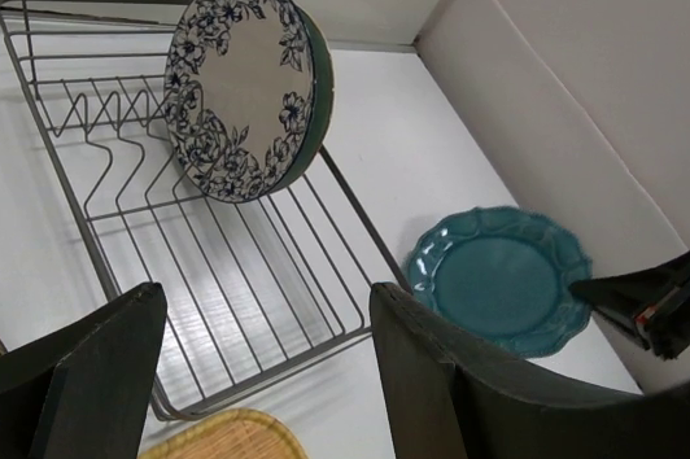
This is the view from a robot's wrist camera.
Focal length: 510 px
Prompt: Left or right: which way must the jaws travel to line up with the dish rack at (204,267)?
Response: Left.

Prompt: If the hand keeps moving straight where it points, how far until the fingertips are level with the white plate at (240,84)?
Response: About 33.9 centimetres.

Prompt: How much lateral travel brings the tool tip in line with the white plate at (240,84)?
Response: Left 3.6 centimetres.

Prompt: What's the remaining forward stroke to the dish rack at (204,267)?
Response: About 21.6 centimetres.

